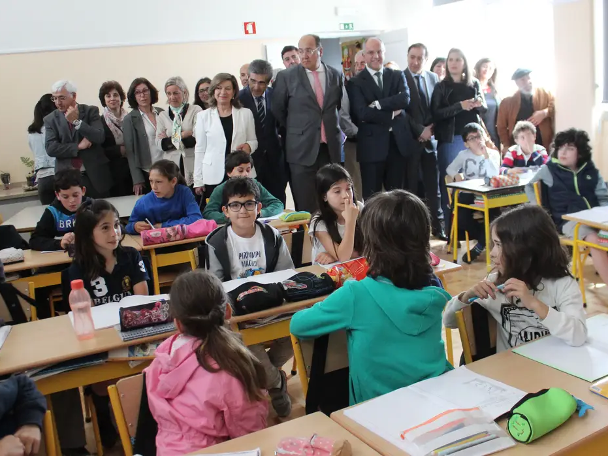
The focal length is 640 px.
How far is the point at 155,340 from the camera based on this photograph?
2255 mm

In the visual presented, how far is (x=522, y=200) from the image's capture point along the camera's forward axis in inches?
195

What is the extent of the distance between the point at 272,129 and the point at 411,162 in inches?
52.4

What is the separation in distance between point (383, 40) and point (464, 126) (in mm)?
2999

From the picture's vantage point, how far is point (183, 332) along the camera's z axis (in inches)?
71.4

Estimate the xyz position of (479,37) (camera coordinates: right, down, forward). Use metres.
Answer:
(2.16, -2.35, 7.85)

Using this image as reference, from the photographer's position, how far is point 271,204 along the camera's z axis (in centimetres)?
435

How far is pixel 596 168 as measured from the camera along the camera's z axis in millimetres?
4284

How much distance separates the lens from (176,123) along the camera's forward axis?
5.35 metres

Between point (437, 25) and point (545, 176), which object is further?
point (437, 25)

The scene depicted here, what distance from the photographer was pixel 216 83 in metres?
4.88

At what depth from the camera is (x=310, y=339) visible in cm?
195

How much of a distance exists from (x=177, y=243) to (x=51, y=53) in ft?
13.1

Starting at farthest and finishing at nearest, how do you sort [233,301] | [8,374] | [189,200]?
[189,200], [233,301], [8,374]

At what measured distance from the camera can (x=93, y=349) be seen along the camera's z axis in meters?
2.14

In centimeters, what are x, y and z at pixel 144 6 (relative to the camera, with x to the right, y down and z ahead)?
(-175, -244, 705)

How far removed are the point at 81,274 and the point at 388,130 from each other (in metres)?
3.35

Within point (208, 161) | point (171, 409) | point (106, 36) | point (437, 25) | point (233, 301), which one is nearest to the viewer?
point (171, 409)

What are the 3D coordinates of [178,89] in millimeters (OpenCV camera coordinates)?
(-1051, -1158, 5369)

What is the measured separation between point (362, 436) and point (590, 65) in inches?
207

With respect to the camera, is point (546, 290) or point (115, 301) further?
point (115, 301)

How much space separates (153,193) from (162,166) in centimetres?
19

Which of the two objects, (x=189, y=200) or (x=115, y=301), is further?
(x=189, y=200)
